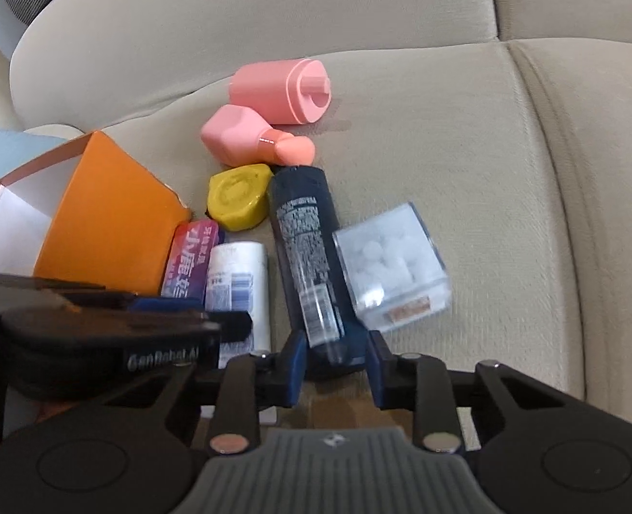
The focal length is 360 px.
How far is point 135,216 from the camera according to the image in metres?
0.22

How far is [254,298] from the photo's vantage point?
0.647ft

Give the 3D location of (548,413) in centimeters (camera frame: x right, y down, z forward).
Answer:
(4.7, 3.2, 5.7)

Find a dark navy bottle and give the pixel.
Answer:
[307,246]

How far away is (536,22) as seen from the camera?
0.28 metres

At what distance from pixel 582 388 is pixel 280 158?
0.23 metres

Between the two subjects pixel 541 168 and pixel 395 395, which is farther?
pixel 541 168

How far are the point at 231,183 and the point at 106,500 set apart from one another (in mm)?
225

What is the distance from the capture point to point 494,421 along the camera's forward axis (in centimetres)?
6.6

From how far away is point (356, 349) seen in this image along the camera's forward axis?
0.517 ft

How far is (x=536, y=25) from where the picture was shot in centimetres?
28.2

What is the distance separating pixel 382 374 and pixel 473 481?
0.172 ft

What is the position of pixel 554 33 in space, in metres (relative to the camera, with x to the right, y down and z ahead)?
(0.261, -0.255, 0.279)

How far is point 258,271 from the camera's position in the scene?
0.674 feet

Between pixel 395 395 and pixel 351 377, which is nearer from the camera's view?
pixel 395 395

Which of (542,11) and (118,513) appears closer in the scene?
(118,513)

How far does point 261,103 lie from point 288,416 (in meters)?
0.21

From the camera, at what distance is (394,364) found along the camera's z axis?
0.323ft
